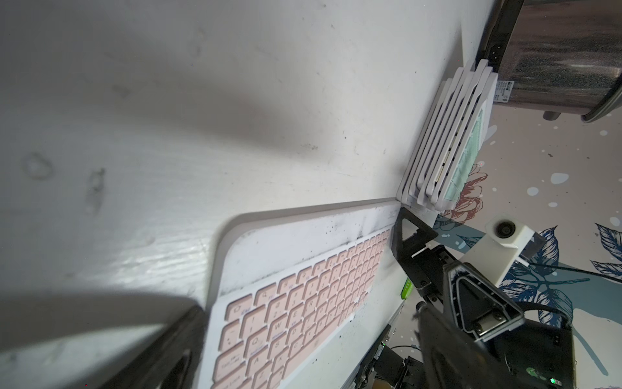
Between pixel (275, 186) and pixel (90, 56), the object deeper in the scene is pixel (275, 186).
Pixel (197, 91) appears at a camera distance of seven centimetres.
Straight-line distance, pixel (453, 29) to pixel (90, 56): thirty centimetres.
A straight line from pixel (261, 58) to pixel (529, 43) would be forty-five centimetres long.
